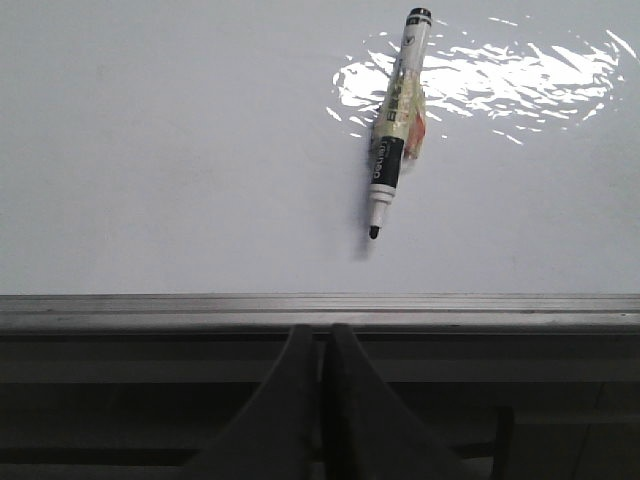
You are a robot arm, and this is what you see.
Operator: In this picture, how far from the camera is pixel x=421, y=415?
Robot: 35.3 cm
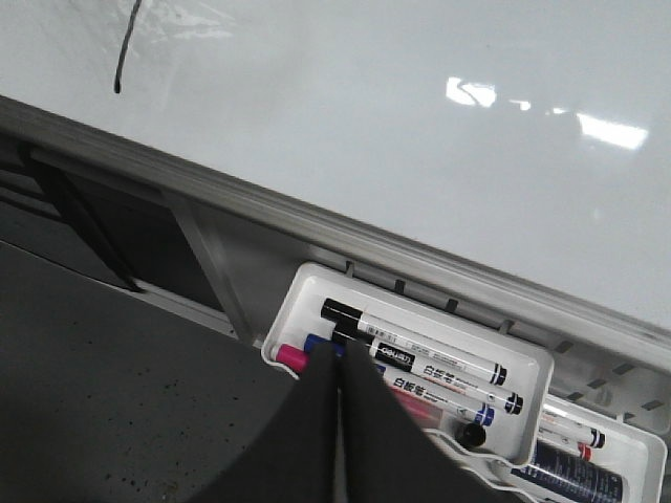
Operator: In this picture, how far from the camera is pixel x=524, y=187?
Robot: 22.6 cm
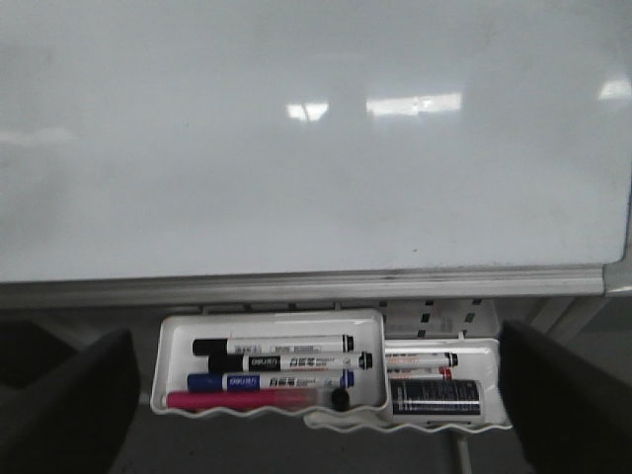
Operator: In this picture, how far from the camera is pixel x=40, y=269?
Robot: 30.1 cm
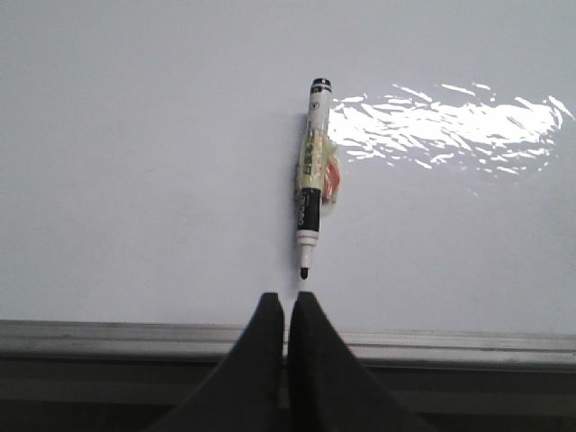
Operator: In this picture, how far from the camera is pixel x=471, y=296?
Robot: 28.8 cm
